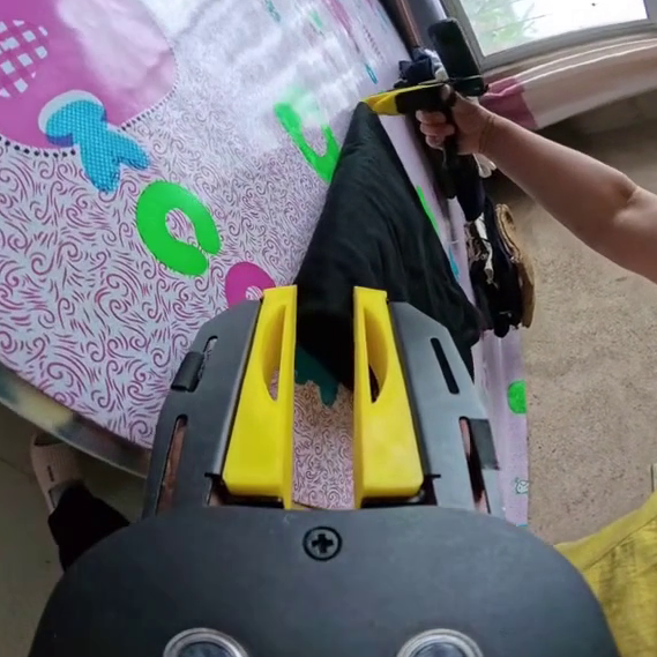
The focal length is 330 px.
[request] So is the spot at pixel (x=244, y=394) further from the camera than 4.2 centimeters, would you say? (Y/N)
[reply] Y.
[request] So is the spot at pixel (x=331, y=246) further from the camera than 8.5 centimeters, would you say? (Y/N)
[reply] Y.
[request] So is the spot at pixel (x=111, y=318) further from the camera than 7 centimeters, would you say? (Y/N)
[reply] Y.
[request] So is the spot at pixel (x=316, y=376) further from the camera than 10 centimeters, would you say? (Y/N)
[reply] Y.
[request] So is the spot at pixel (x=244, y=460) further from the camera than 3 centimeters, would you say? (Y/N)
[reply] Y.
[request] So is the spot at pixel (x=551, y=90) further from the camera than 240 centimeters, would you say? (Y/N)
[reply] N.
[request] What is the distance between the camera and the spot at pixel (x=50, y=331)? Report lengths in cm.
[reply] 8.2 centimeters.
